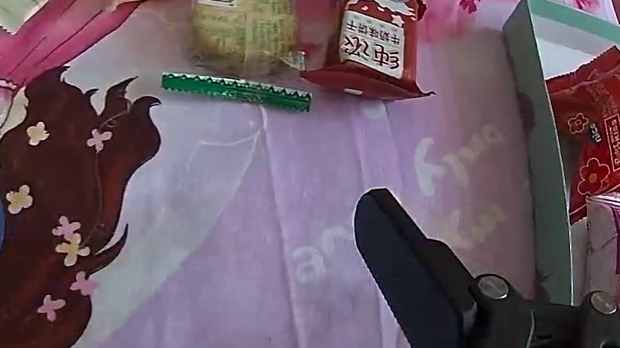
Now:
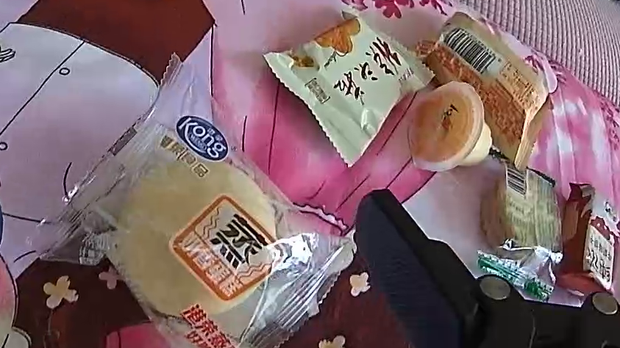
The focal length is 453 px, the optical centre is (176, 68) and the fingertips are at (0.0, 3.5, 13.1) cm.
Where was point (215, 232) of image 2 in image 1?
out of view
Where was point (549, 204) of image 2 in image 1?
[276, 4]
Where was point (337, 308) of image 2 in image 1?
[16, 159]
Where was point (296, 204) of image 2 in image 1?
out of view
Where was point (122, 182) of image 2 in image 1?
out of view
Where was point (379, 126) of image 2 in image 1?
out of view
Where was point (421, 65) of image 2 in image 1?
out of view
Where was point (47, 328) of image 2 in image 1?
out of view
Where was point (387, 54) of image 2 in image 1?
out of view
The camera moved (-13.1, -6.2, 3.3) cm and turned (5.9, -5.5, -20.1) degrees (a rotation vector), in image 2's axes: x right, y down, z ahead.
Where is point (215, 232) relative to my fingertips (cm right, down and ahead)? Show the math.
Match in image 1: out of view, so can't triangulate
Depth by eye ≈ 12.7 cm
Right of the camera ≈ 1.2 cm
Down from the camera ≈ 4.8 cm
Offset = (right, down, depth) − fingertips = (1.2, 4.8, 12.7) − (0.0, 3.5, 13.1) = (1.2, 1.3, -0.4) cm
Would the fingertips close on that exact spot? maybe
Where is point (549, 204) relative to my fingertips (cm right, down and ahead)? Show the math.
Match in image 1: (276, 4)
Lens distortion: too large to triangulate
Depth by eye ≈ 17.7 cm
Right of the camera ≈ 20.5 cm
Down from the camera ≈ 7.5 cm
Offset = (right, down, depth) − fingertips = (20.5, 7.5, 17.7) − (0.0, 3.5, 13.1) = (20.5, 4.0, 4.6) cm
Would the fingertips close on that exact spot? no
